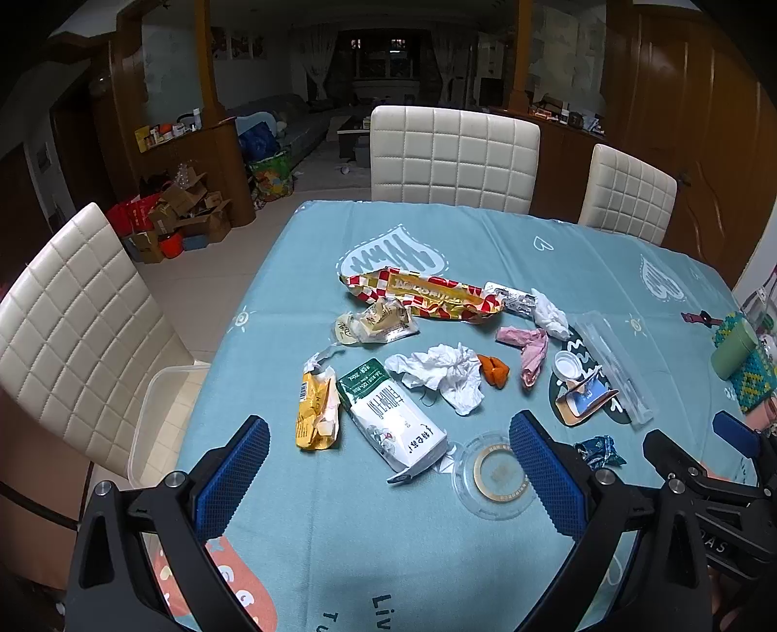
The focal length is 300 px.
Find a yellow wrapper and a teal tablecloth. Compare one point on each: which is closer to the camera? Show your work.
Yellow wrapper: at (316, 413), depth ≈ 26.6 cm
Teal tablecloth: at (486, 229), depth ≈ 52.2 cm
Depths: 26.6 < 52.2
Closer to the camera: yellow wrapper
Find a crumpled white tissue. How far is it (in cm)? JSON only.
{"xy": [445, 372], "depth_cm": 28.5}
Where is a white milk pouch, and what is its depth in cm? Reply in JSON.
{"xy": [391, 421], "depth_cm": 23.9}
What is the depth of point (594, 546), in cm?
3.9
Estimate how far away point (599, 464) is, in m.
0.22
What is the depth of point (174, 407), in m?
0.59
